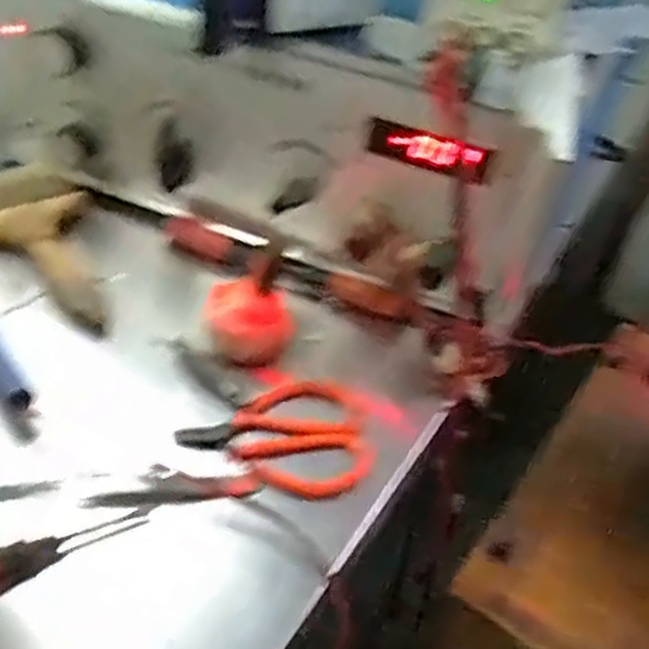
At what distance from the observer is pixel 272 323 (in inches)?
18.36

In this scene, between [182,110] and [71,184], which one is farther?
[71,184]

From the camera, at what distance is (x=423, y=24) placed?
0.471 meters

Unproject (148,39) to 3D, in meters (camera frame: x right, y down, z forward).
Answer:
(-0.115, -0.187, 0.512)

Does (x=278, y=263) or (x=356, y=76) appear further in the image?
(x=278, y=263)

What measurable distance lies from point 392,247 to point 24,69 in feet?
1.050

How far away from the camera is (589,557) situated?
52.9 cm

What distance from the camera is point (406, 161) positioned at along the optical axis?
49.2cm

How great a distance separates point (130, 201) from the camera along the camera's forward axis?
59.9 centimetres

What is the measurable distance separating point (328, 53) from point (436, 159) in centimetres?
9.1

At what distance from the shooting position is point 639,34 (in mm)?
541

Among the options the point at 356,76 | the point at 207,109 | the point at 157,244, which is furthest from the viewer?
the point at 157,244

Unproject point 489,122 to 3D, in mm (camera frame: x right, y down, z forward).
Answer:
(93, -114, 445)

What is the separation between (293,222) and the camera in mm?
552

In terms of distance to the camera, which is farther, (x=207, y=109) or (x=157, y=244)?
(x=157, y=244)

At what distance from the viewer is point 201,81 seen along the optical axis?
516 millimetres

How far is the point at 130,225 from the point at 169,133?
3.31 inches

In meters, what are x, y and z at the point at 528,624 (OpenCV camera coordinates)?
(0.133, 0.197, 0.509)

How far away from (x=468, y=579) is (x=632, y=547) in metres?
0.114

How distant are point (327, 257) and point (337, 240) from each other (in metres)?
0.018

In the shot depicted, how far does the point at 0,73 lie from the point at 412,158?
0.336 m

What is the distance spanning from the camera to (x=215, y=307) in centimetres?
48.1

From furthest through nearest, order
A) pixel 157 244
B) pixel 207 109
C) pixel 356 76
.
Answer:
pixel 157 244, pixel 207 109, pixel 356 76
